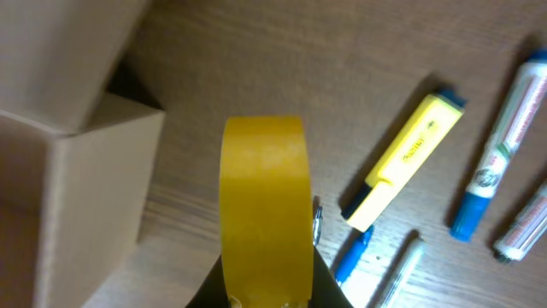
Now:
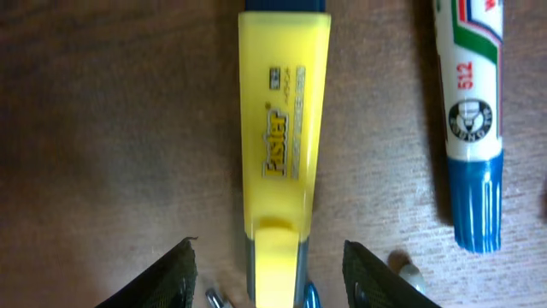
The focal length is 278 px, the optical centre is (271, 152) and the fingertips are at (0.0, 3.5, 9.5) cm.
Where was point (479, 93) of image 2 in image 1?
[494, 169]
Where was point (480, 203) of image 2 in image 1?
[472, 216]
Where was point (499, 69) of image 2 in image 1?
[505, 164]
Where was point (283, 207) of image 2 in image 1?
[396, 177]
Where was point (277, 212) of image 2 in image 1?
[392, 178]
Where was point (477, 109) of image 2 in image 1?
[490, 174]
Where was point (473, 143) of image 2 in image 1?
[482, 187]
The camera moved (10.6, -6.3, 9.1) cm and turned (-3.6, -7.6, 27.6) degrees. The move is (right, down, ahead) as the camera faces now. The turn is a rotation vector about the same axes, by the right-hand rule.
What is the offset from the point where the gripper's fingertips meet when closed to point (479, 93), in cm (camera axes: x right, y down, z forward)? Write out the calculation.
Same point in image 1: (494, 169)
Lens distortion: too large to triangulate
Depth by eye ~ 7.8 cm
Right of the camera = (x - centre x) * depth / focal length = (479 - 271) * 7.8 / 278 = 5.8 cm
Down from the camera = (y - centre y) * depth / focal length = (93 - 152) * 7.8 / 278 = -1.7 cm
Offset = (right, down, depth) - fingertips = (5.8, -1.7, 7.8) - (0.0, 3.5, 9.5) = (5.8, -5.2, -1.7) cm
If I closed now, would that point be between the fingertips? no
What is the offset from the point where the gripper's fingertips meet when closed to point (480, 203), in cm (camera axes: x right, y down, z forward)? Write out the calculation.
Same point in image 1: (472, 216)
Lens distortion: small
Corrected for the turn = (472, 216) rotated by (3.6, 7.6, -27.6) degrees = (537, 84)
Disparity in y = 84 - 203 = -119 px
Pixels from centre = 84 - 152 = -68 px
Depth = (focal length * move down - pixels from centre * move ahead) / disparity = (278 * (-6.3) - (-68) * 9.1) / (-119) = (-1751.4 - (-618.8)) / (-119) = -1132.6 / (-119) = 9.5 cm
Right of the camera ~ 7.3 cm
Down from the camera ~ 1.7 cm
Offset = (right, down, depth) - fingertips = (7.3, 1.7, 9.5) - (0.0, 3.5, 9.5) = (7.3, -1.8, 0.0) cm
If I closed now, would that point be between the fingertips? no
